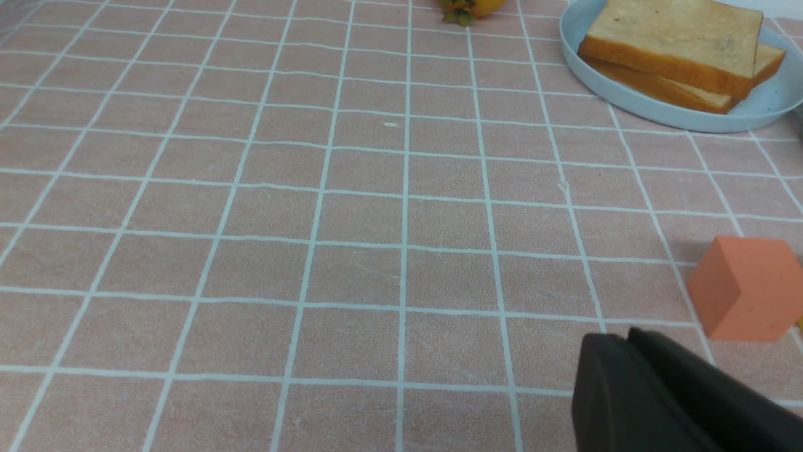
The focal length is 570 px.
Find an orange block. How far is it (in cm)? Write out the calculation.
Position in the image: (744, 289)
Edges: (743, 340), (747, 238)
Size in pixels = sqrt((747 - 743)^2 + (340 - 238)^2) = 102 px
Actual size: about 4.9 cm
Distance = focal length * actual size / size in pixels = 570 * 4.9 / 102 = 27.4 cm
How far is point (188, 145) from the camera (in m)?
0.343
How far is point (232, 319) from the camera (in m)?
0.263
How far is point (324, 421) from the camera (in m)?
0.234
